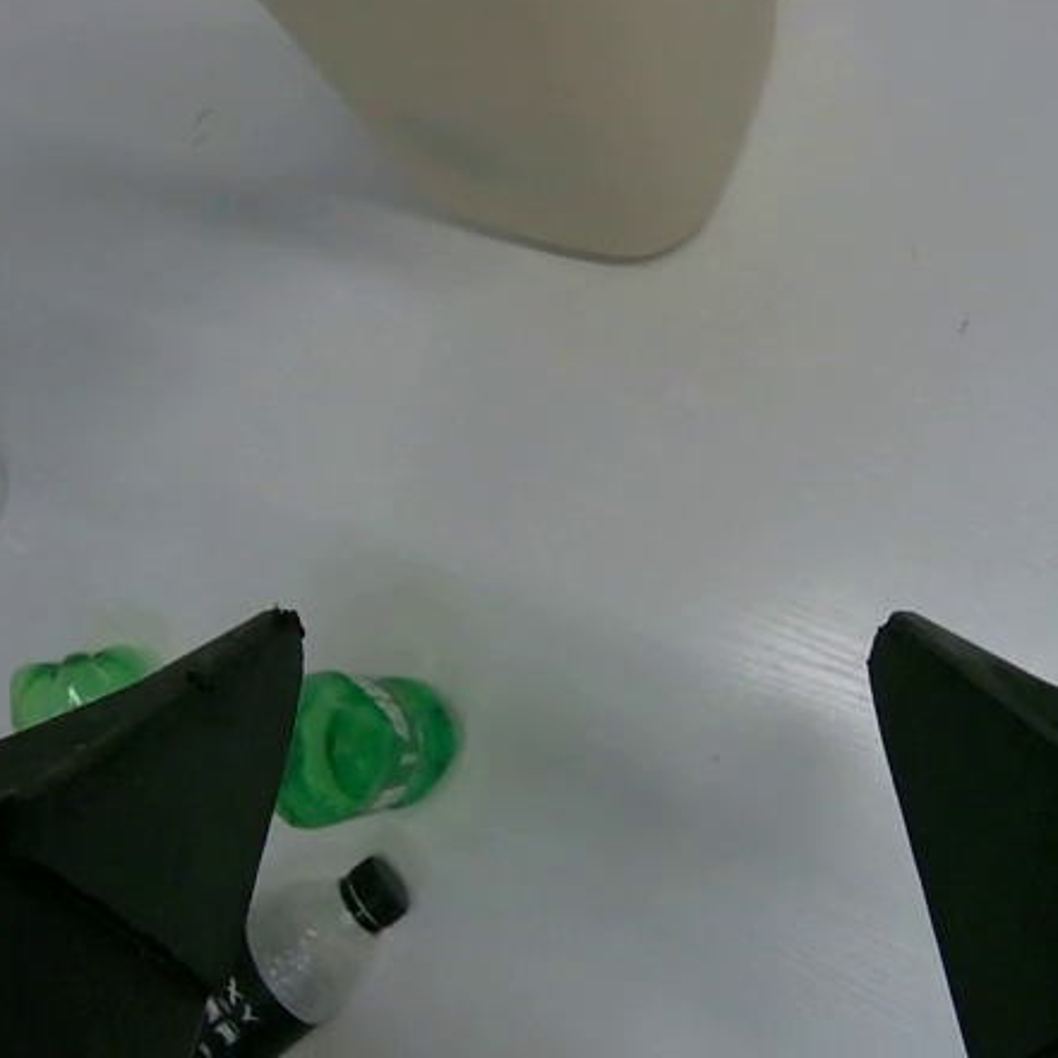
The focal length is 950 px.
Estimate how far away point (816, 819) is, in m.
0.432
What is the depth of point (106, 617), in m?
0.524
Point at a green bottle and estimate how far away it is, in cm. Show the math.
Pixel: (375, 740)
Edges: (365, 812), (375, 681)
Size in the image = sqrt((375 - 365)^2 + (812 - 681)^2) = 131 px
Actual size: about 5.5 cm
Depth = focal length * actual size / size in the image = 950 * 5.5 / 131 = 39.9 cm
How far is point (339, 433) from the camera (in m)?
0.522
